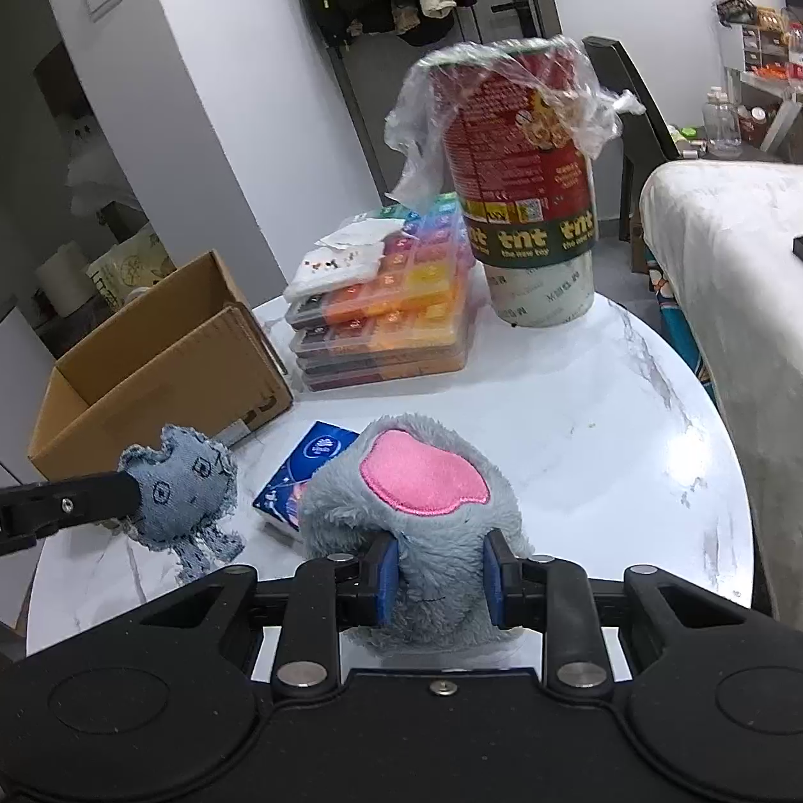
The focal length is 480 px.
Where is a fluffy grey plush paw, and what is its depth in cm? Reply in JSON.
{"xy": [424, 512], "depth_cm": 13.6}
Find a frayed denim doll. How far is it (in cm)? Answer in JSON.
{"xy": [187, 493], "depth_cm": 19.2}
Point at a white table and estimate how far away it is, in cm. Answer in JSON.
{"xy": [609, 435], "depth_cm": 27.0}
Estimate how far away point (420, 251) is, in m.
0.35
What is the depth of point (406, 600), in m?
0.13
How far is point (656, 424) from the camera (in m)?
0.27
